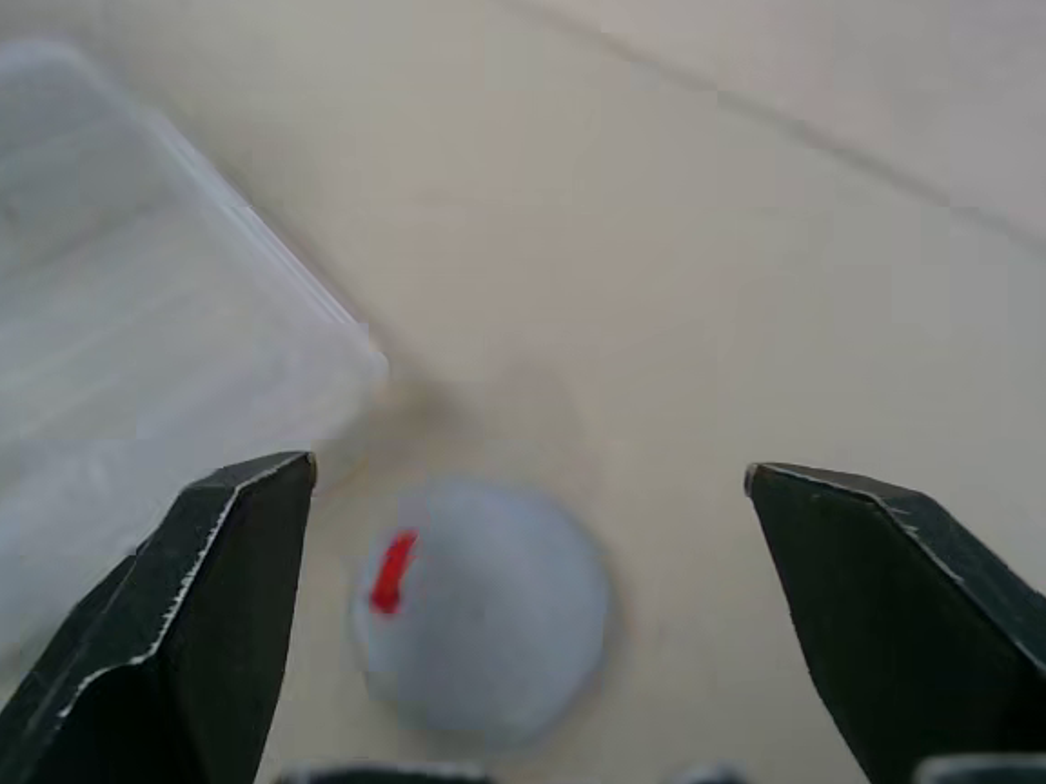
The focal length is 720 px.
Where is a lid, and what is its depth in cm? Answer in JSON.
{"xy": [482, 605], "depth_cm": 14.2}
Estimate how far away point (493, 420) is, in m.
0.169
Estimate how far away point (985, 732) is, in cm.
6.1
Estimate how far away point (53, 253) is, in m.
0.192
